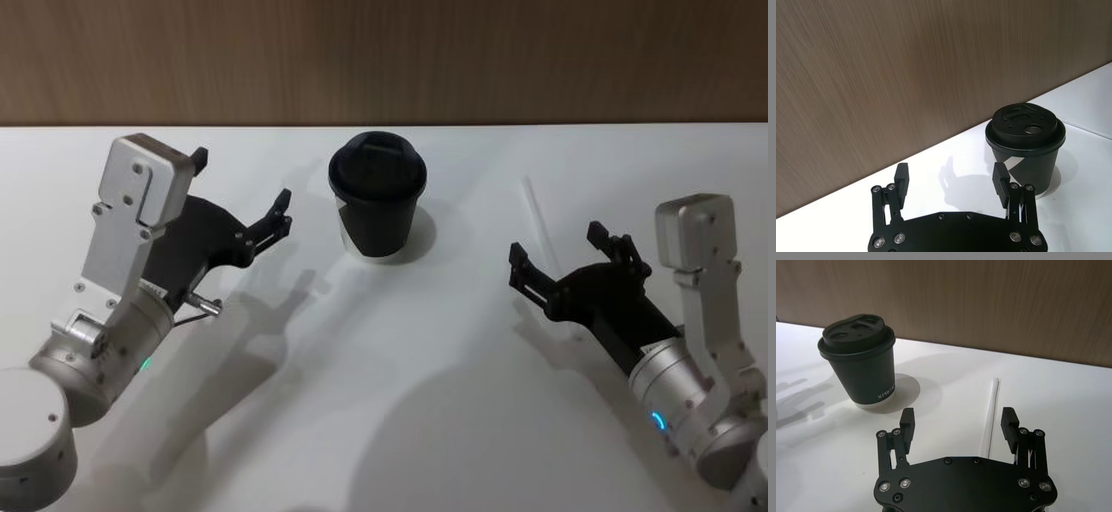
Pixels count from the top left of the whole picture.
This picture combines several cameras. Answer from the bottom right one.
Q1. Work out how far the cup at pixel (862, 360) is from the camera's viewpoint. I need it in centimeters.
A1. 22.9cm

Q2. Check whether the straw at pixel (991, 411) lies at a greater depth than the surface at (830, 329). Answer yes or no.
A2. yes

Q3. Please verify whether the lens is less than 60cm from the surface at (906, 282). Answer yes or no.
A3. yes

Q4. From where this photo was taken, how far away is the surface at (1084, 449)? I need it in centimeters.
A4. 25.1cm

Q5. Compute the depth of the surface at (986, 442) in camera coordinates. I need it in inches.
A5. 10.0in

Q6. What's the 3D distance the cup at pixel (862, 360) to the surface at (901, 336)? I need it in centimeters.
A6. 23.9cm

